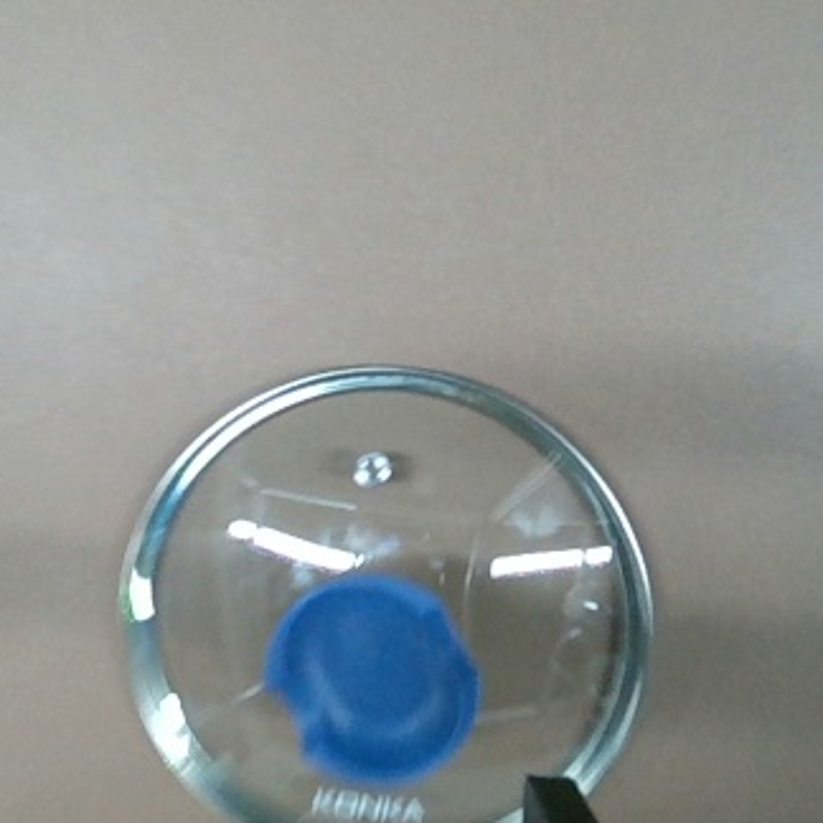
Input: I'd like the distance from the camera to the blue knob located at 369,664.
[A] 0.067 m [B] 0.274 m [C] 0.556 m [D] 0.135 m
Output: [B] 0.274 m
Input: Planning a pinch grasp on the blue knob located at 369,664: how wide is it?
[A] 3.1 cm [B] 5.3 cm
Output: [B] 5.3 cm
